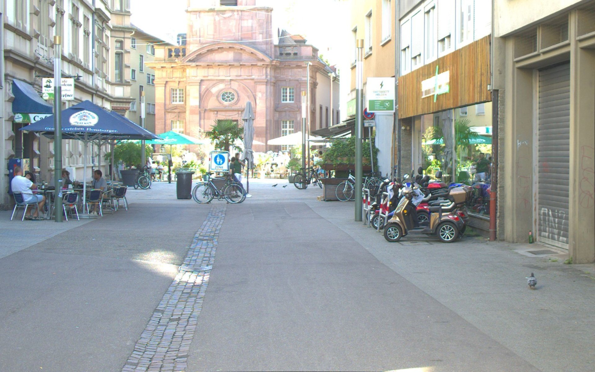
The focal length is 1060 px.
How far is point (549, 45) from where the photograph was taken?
17.1m

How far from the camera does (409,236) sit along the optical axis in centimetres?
1988

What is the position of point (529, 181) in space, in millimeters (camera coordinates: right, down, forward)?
(4152, -12, 18813)

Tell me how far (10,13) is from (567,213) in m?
16.8

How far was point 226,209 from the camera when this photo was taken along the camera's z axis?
33.9 meters

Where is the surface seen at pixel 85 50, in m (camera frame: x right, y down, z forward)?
(-8.67, -5.40, 43.75)

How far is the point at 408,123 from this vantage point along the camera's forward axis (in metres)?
31.2

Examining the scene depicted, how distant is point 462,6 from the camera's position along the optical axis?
23324 millimetres

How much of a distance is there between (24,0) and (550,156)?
18.8 metres

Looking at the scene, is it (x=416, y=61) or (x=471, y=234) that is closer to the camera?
(x=471, y=234)

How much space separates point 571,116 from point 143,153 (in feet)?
122

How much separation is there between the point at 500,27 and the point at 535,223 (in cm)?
365

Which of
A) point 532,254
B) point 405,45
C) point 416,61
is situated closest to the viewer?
point 532,254

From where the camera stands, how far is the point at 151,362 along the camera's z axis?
867 cm

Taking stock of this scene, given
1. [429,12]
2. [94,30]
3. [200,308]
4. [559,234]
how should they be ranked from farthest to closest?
[94,30] → [429,12] → [559,234] → [200,308]

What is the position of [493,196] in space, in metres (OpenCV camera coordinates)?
(3.96, 0.28, 21.24)

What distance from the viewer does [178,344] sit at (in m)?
9.47

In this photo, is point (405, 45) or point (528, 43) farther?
point (405, 45)

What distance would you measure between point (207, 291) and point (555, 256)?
6.25 meters

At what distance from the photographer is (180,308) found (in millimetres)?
11707

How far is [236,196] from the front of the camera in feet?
120

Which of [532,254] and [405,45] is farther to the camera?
[405,45]

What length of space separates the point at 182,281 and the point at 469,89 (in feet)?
31.9
